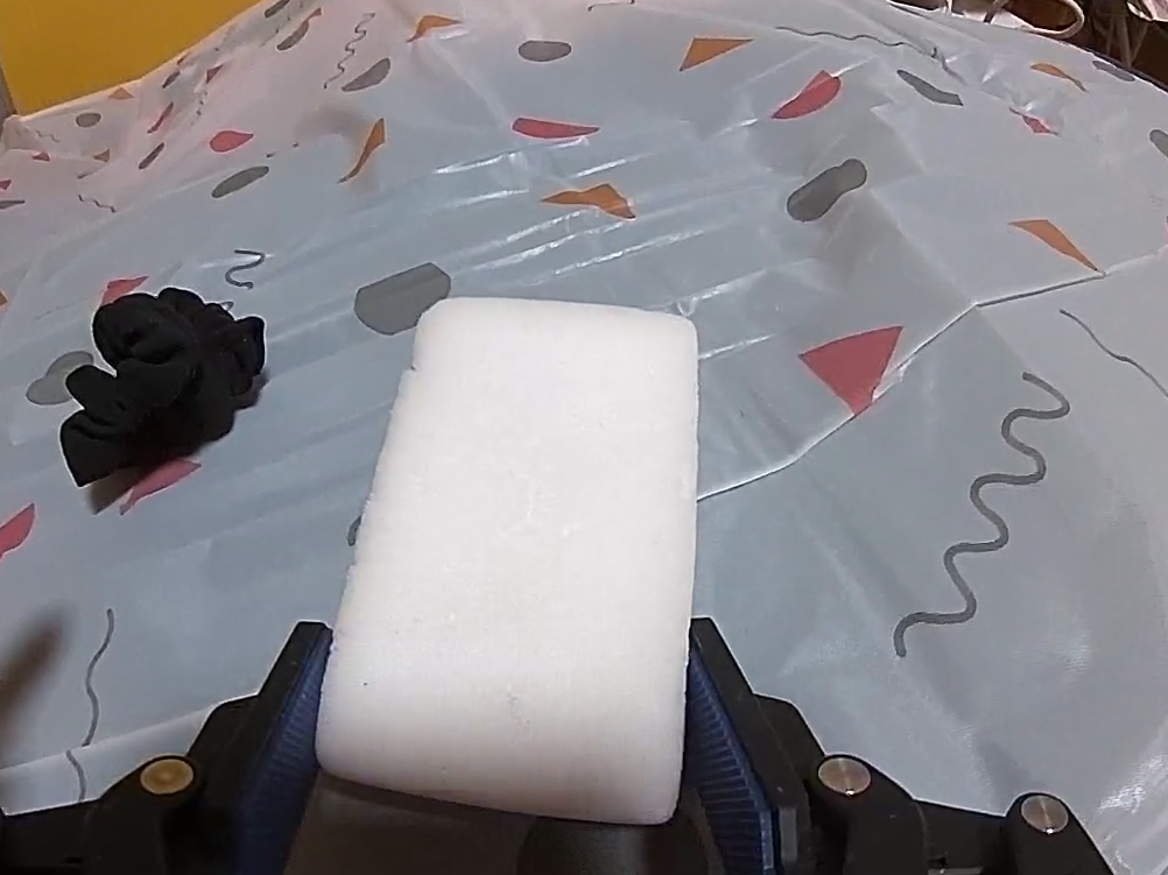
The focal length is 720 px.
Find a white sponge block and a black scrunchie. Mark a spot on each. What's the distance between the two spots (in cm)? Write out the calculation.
White sponge block: pixel (509, 640), depth ≈ 10.6 cm
Black scrunchie: pixel (187, 366), depth ≈ 16.9 cm
Gap across the image ≈ 9.5 cm
Depth gap = 16.9 − 10.6 = 6.3 cm
Straight-line distance = √(gap across the image² + depth gap²) = √(9.5² + 6.3²) = 11.4 cm
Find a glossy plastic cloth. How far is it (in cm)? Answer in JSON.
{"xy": [1074, 481], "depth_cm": 11.7}
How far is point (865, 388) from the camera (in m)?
0.148
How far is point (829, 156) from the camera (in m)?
0.213
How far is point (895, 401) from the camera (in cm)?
14.2
